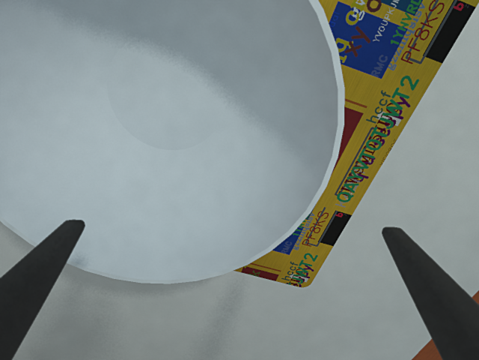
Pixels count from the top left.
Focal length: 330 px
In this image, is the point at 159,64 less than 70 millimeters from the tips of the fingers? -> No.
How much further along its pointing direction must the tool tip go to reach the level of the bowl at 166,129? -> That'd be 128 millimeters.
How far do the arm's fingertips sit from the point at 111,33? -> Looks like 156 millimeters.
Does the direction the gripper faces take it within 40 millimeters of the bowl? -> No.
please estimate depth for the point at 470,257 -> Depth: 298 millimeters.
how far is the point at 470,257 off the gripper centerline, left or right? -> Best guess: 208 millimeters to the right.
